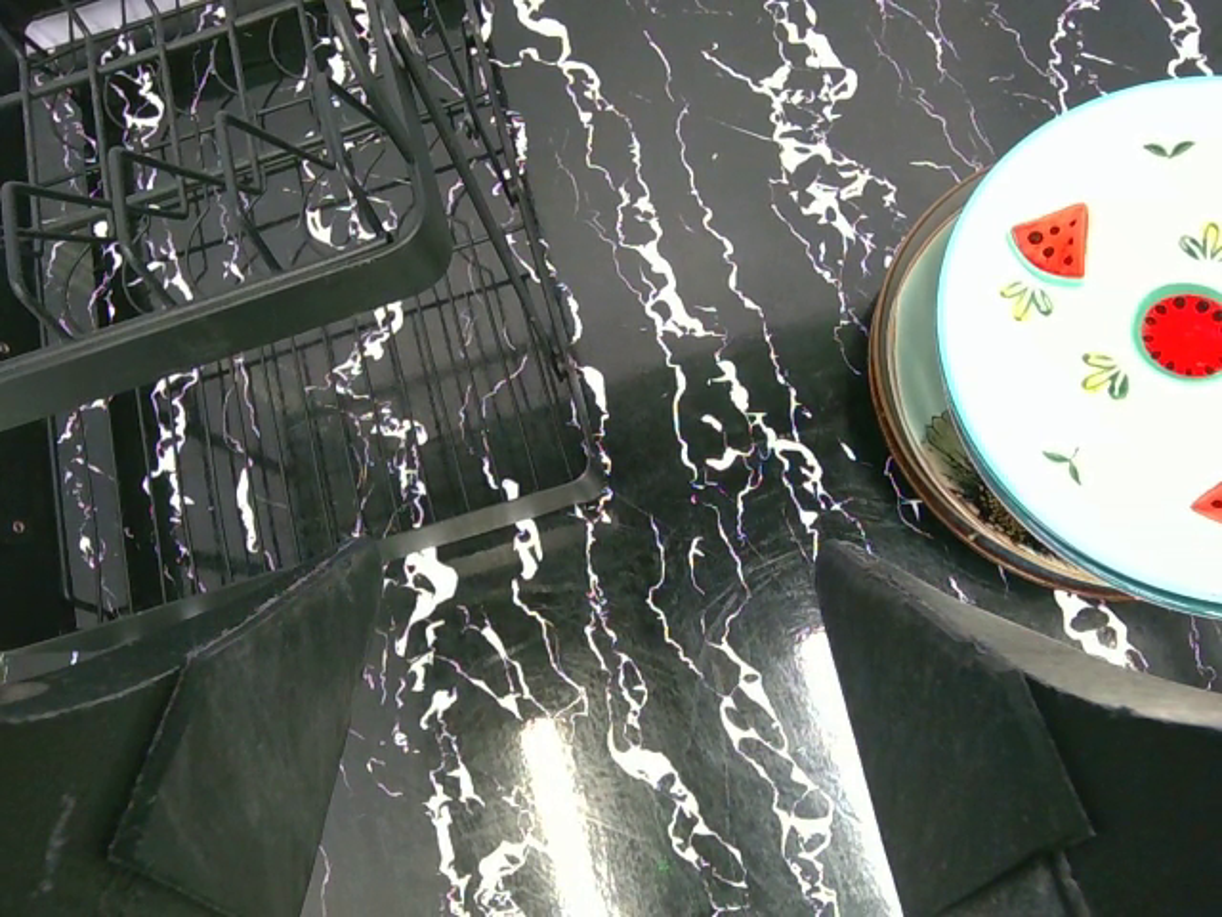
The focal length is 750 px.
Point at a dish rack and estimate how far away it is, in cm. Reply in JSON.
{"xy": [281, 285], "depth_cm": 14.3}
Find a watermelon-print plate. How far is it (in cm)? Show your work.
Pixel: (1079, 287)
Edges: (1078, 109), (1078, 562)
Span in the image = 562 - 109 = 453 px
Physical span: about 18.2 cm
Depth = focal length * physical span / span in the image = 750 * 18.2 / 453 = 30.1 cm
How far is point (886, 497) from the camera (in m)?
0.366
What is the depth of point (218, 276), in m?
0.436
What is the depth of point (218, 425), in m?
0.412
